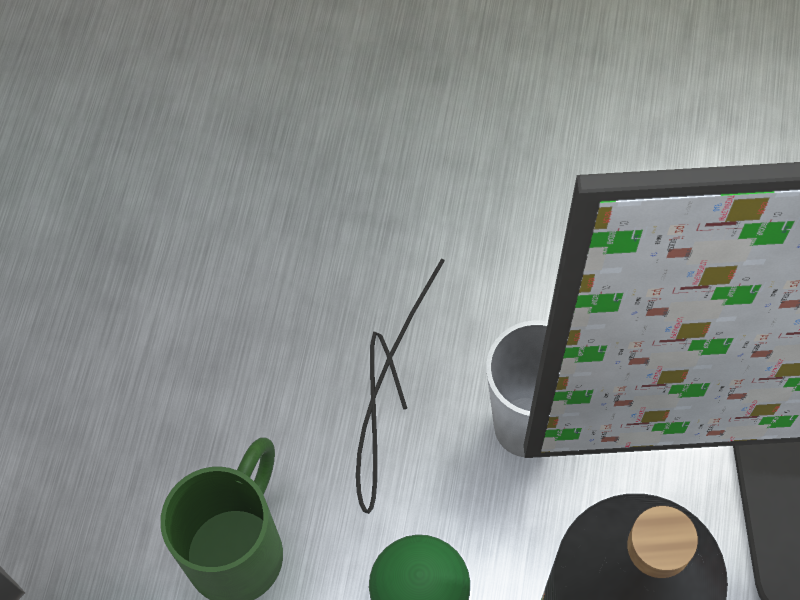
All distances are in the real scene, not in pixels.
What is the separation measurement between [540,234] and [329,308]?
16.9 centimetres

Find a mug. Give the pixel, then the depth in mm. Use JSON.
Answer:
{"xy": [225, 528], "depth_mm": 958}

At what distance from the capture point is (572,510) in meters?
0.962

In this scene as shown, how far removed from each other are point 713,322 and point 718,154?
1.476 ft

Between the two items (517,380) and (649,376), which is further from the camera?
(517,380)

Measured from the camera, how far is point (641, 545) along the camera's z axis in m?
0.637

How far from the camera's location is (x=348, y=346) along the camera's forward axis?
1016 mm

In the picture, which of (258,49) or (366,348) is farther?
(258,49)

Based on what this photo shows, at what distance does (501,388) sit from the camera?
95.5 cm

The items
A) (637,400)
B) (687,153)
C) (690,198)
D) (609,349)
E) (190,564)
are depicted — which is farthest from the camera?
(687,153)

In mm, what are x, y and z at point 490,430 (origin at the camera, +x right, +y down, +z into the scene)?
(64, 93, 987)

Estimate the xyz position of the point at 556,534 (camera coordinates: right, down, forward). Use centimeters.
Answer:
(10.8, 16.1, 95.6)

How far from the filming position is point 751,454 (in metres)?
0.966

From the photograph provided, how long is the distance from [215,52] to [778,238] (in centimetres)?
65.1

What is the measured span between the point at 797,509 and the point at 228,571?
0.389m

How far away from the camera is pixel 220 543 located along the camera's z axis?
3.129 feet

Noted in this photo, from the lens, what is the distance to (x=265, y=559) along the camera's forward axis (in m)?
0.890

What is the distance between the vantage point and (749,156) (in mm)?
1074
